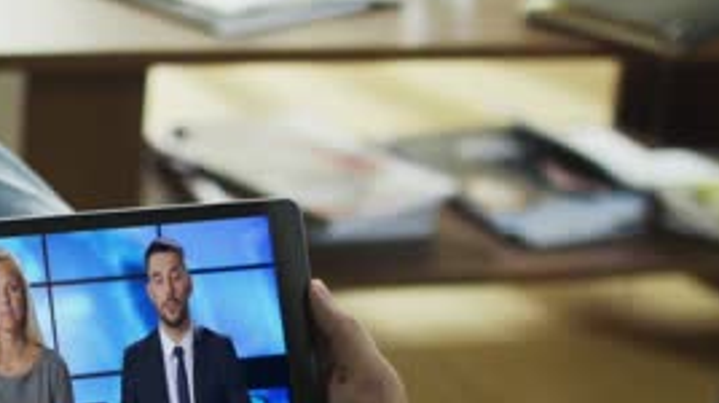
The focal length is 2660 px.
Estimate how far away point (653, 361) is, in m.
2.827
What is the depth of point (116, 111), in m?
2.432
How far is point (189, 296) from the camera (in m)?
1.564
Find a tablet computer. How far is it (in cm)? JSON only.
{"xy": [111, 361], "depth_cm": 154.7}
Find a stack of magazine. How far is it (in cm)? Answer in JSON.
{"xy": [309, 175], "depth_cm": 257.4}
